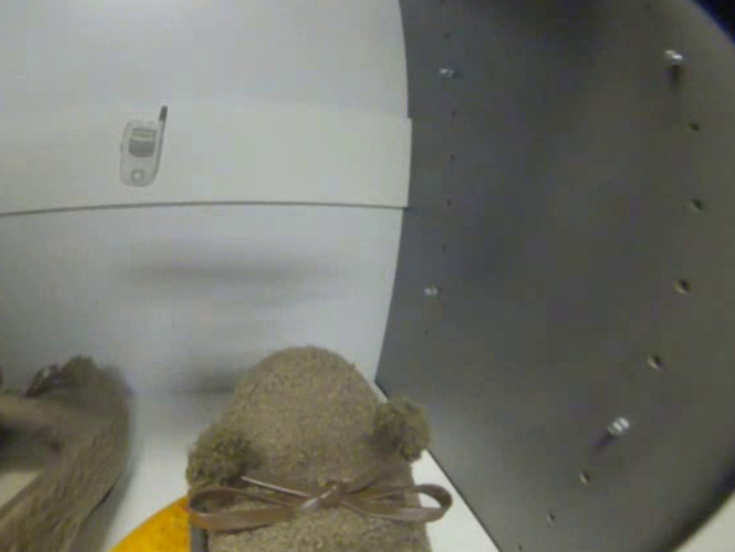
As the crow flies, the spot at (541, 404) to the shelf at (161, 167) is 10.2 inches.
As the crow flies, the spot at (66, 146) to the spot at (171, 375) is 7.9 inches.
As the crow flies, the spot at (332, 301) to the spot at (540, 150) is 7.5 inches.
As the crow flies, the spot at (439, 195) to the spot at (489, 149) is 2.3 inches.
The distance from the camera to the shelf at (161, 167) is 9.3 inches.
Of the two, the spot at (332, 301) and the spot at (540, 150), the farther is the spot at (332, 301).
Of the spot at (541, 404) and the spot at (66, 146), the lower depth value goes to the spot at (541, 404).
